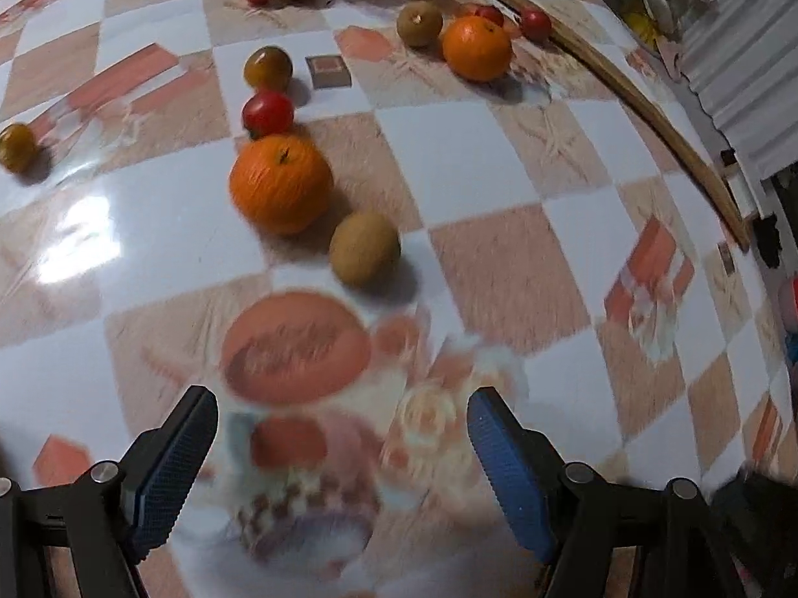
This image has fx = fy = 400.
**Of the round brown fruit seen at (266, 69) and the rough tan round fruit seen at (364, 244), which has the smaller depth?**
The rough tan round fruit

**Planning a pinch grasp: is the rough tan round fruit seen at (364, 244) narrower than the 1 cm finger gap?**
No

